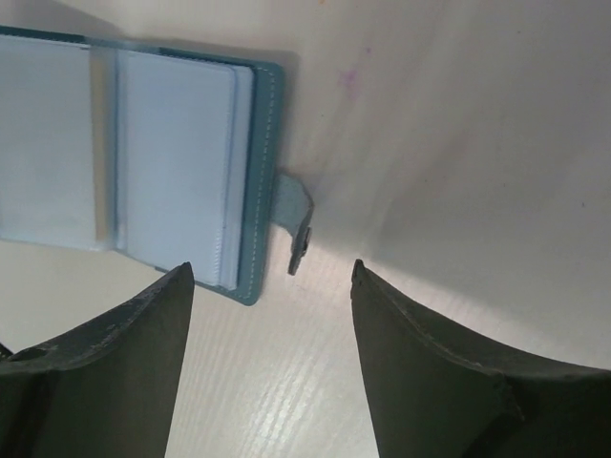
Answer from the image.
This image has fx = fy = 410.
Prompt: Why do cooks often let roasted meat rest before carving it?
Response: Resting helps the meat keep more of its juices when it is cut.

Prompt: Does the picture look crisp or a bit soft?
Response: A bit soft

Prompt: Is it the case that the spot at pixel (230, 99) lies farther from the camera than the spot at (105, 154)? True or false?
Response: False

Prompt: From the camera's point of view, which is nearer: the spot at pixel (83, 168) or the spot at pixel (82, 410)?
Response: The spot at pixel (82, 410)

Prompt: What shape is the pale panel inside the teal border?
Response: Rectangular

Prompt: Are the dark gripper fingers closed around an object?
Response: No, the fingers are apart with nothing held between them.

